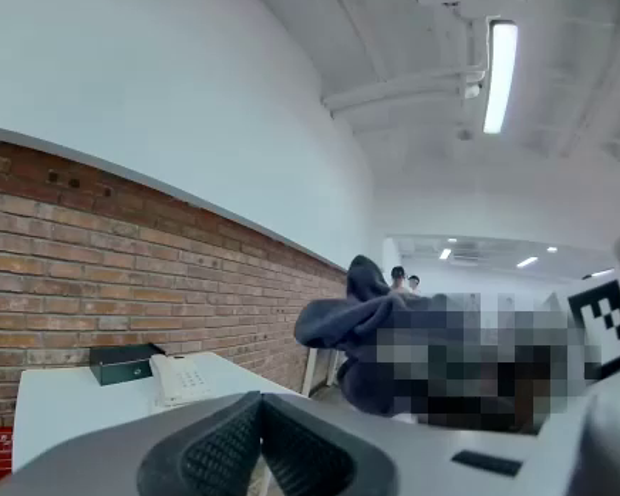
Depth-wise, the spot at pixel (186, 273) or the telephone @ (179, 375): which comes first?
telephone @ (179, 375)

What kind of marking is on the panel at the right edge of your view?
It has a blocky black-and-white square pattern, like a fiducial marker.

In this picture, how far from the camera is the spot at pixel (437, 164) (cm)?
326.5

I need to know if the spot at pixel (316, 471) is closer than 10 cm to the camera.
Yes.

i need the depth for the spot at pixel (289, 481)
Measure in cm.
6.3

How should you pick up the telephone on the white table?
Grip it firmly by its body and lift it level so the handset doesn't slide off.

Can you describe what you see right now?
I see my dark gripper jaws in front of a white table with a telephone and a dark box on it, beside a brick wall, with dark blue fabric and a pixelated area to the right and people in the background.

